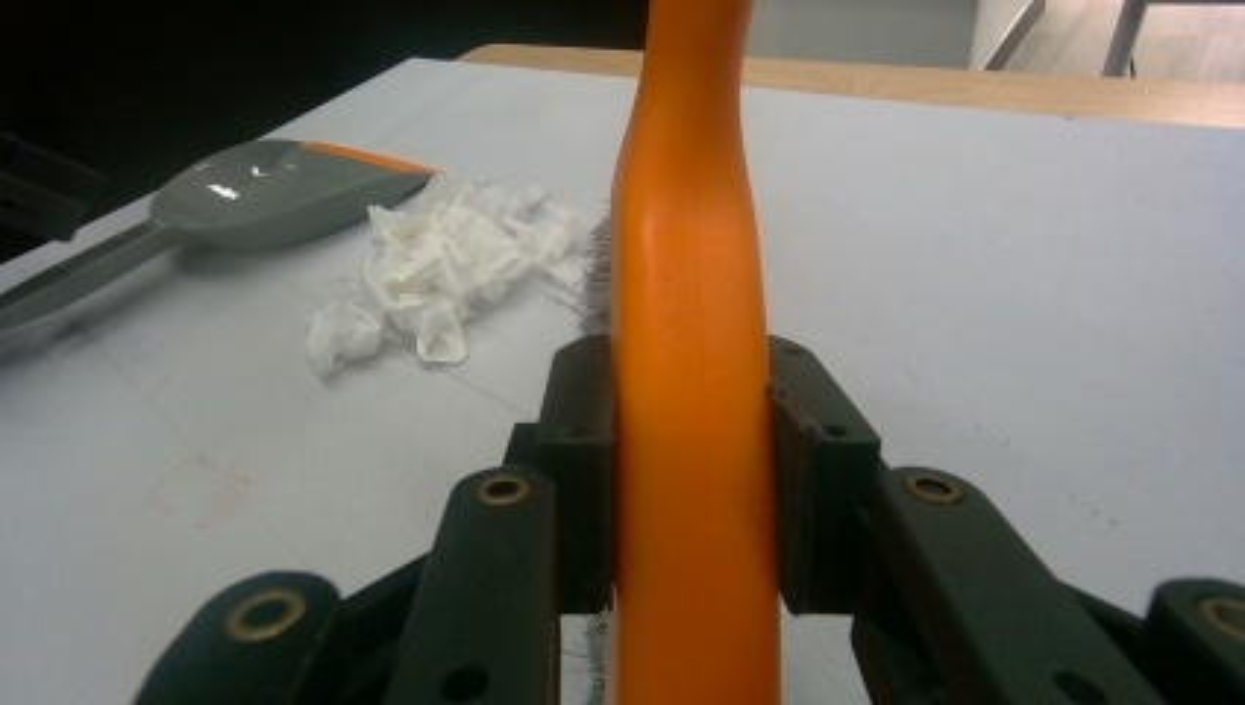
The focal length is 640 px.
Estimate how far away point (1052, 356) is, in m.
0.228
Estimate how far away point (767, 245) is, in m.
0.309
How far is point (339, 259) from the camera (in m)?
0.383
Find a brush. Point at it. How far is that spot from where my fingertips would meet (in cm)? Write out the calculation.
Where the fingertips would meet: at (671, 389), depth ≈ 11.2 cm
Brush: at (694, 351), depth ≈ 8.8 cm
Ahead = object depth - fingertip depth = 8.8 - 11.2 = -2.4 cm
Right of the fingertips ≈ 0.1 cm
Down from the fingertips ≈ -0.7 cm
Total distance = sqrt(ahead^2 + right^2 + down^2) = sqrt((-2.4)^2 + 0.1^2 + (-0.7)^2) = 2.5 cm
